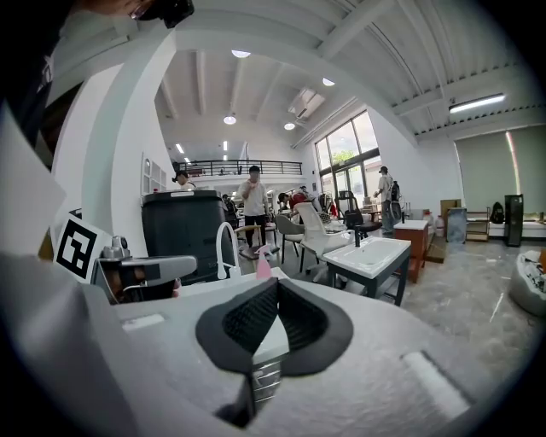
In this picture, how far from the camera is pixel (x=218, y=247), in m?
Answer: 0.402 m
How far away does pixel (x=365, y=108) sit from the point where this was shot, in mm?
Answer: 3551 mm
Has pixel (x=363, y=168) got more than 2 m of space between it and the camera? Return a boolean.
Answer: true
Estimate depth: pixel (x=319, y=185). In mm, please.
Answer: 6499 mm
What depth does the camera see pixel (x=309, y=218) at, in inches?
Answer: 53.5 in
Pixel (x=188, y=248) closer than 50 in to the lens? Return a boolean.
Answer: true
